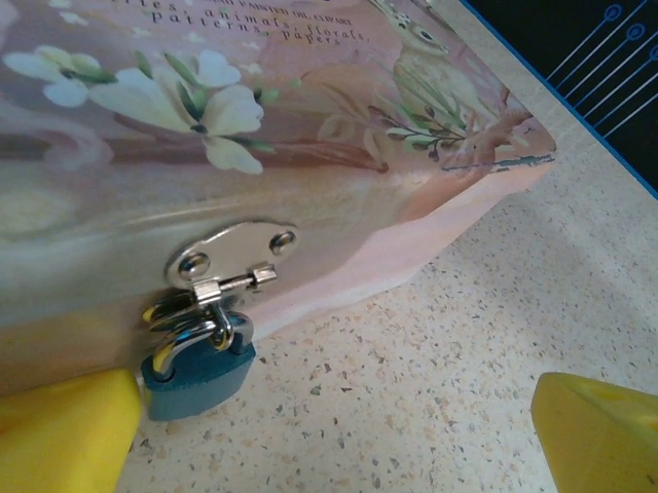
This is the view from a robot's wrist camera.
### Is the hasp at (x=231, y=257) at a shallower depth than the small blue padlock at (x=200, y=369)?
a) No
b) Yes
b)

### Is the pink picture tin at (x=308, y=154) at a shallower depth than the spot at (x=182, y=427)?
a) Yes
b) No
a)

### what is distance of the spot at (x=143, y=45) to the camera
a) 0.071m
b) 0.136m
a)

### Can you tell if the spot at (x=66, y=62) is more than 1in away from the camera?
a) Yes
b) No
a)

